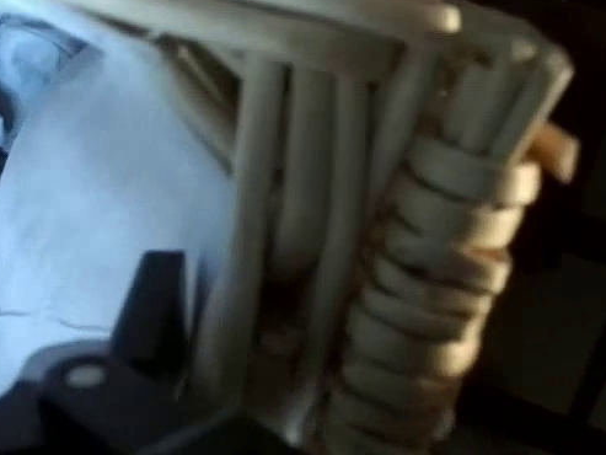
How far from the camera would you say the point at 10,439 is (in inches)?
4.33

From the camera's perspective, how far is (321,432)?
14.7 centimetres

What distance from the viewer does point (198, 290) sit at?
0.149 m

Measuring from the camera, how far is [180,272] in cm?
14.5
